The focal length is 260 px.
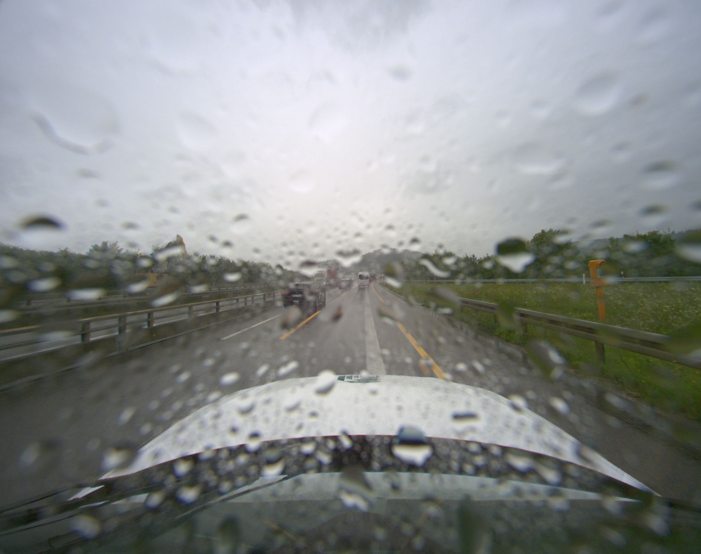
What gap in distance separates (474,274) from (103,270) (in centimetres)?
6135

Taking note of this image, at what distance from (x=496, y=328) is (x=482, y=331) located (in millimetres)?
420

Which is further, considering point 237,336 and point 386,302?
point 386,302

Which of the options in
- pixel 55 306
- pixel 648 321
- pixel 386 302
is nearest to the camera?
pixel 648 321

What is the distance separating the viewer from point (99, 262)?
3931cm

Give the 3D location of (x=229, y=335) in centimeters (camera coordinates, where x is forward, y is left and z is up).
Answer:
(738, 354, -168)

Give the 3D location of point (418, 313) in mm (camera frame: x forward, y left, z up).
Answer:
(11534, -2758, -1652)

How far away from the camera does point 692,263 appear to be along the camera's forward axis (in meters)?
22.2

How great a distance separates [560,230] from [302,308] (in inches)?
1566

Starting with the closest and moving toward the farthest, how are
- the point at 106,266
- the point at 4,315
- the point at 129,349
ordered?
the point at 129,349 → the point at 4,315 → the point at 106,266

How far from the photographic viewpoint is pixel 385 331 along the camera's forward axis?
7.62 m

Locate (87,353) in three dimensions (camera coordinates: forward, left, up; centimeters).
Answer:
(504, 514, -149)

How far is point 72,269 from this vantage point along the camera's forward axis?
113 ft

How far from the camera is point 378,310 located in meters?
12.8

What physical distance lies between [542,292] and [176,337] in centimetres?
1779

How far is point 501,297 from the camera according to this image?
15.6m

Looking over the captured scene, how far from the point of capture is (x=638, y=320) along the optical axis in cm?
702

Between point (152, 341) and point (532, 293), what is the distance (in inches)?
705

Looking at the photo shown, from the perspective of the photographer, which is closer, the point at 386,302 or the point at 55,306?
the point at 55,306

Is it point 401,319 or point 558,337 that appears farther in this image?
point 401,319

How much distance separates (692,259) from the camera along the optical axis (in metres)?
22.2

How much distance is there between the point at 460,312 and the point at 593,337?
572 cm

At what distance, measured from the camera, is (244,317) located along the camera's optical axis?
1084cm
